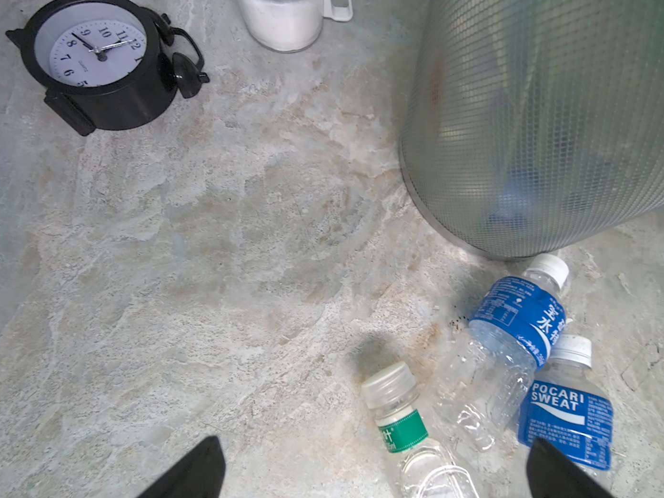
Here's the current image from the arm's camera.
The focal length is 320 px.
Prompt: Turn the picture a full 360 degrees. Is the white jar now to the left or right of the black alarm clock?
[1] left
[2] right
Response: [2]

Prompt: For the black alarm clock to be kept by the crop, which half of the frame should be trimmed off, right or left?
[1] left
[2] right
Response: [2]

